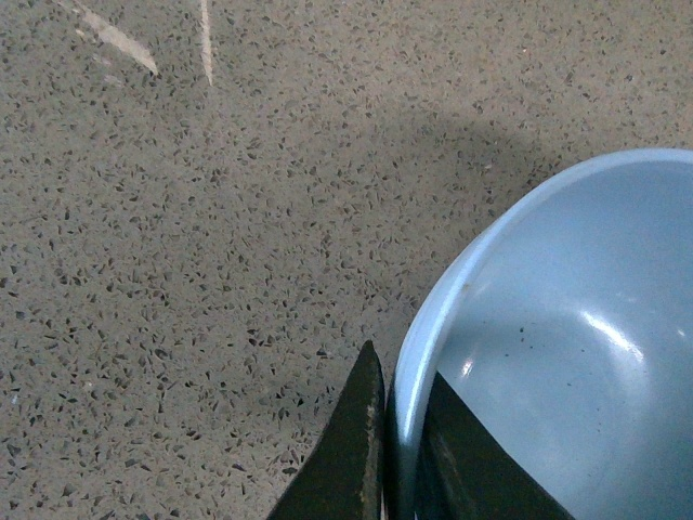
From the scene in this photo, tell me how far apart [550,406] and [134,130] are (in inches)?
6.48

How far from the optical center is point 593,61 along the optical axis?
7.45 inches

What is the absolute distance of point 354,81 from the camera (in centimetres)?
16.8

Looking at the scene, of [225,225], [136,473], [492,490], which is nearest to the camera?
[492,490]

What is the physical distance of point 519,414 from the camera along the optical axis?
0.13 metres

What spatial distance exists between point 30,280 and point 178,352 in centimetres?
5.1

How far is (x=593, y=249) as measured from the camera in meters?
0.12

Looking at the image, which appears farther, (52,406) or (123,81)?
(123,81)

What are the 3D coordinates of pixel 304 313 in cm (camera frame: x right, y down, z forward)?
(-1.4, 1.6, 14.4)

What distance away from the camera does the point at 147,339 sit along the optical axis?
0.441 feet

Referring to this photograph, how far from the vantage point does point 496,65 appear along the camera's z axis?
0.18m

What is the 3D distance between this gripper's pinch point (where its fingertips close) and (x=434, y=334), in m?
0.03

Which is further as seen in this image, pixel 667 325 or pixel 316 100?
pixel 316 100

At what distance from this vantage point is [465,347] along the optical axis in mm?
126

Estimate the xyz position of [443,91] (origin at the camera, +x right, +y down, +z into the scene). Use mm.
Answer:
(39, -70, 173)

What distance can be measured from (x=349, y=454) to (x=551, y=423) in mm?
93

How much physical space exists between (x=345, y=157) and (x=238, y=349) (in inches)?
3.07

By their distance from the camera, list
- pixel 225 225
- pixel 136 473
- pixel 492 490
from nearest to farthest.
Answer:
pixel 492 490 → pixel 136 473 → pixel 225 225

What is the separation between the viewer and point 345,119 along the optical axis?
0.16m

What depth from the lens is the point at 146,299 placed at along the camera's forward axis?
0.14 m

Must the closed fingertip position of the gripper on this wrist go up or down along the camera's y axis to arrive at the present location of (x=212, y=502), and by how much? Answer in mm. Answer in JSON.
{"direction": "down", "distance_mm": 48}

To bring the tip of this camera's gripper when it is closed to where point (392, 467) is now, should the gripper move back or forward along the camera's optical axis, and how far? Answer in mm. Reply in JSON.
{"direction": "back", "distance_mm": 38}

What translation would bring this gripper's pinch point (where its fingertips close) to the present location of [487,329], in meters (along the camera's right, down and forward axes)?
(0.033, -0.003, 0.025)

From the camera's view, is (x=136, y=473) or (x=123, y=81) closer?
(x=136, y=473)

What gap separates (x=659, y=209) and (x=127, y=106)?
16.8cm

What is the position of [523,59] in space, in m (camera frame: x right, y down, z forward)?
(0.076, -0.089, 0.183)

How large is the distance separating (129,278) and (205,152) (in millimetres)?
50
